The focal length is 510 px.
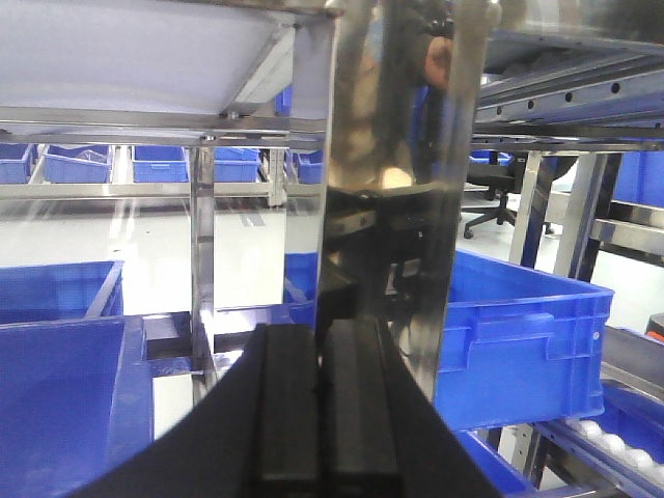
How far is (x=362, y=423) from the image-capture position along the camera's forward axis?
0.081 m

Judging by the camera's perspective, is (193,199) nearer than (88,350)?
No

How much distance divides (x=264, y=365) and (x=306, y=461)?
25 millimetres

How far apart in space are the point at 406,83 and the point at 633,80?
8.72 inches

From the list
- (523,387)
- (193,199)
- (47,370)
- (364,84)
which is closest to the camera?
(364,84)

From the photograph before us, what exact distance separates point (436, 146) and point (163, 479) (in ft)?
0.485

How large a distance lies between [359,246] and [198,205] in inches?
27.82

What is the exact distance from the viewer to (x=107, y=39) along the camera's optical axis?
19.7 cm

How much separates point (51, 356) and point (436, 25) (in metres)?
0.472

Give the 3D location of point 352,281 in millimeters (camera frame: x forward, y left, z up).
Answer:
(195, -12, -21)

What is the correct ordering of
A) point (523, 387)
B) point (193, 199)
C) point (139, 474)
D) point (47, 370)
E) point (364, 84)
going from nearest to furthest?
point (139, 474) < point (364, 84) < point (47, 370) < point (523, 387) < point (193, 199)

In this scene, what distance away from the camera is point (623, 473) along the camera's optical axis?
59.4cm

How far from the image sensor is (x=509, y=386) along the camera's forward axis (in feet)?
2.108

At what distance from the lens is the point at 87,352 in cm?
50.0

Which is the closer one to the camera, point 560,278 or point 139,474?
point 139,474

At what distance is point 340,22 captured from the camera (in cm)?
16.8

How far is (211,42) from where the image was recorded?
0.208 m

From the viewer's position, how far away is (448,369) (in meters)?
0.605

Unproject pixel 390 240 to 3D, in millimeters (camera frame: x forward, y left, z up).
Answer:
(198, -27, -5)

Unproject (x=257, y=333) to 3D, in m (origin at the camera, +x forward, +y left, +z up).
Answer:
(0.110, 0.014, -0.023)

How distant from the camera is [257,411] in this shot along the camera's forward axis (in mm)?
84

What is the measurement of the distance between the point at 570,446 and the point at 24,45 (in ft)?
2.403
